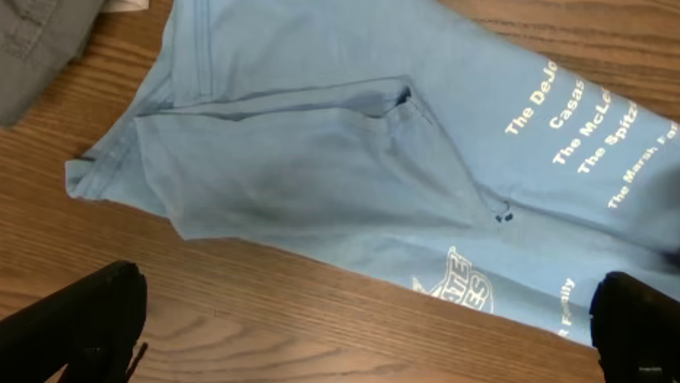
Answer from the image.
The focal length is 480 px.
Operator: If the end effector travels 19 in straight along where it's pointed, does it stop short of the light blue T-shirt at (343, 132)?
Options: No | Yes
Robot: No
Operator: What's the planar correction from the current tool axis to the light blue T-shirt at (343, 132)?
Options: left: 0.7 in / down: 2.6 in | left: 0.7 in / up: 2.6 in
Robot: left: 0.7 in / down: 2.6 in
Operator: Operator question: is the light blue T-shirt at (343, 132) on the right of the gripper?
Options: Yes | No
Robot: No
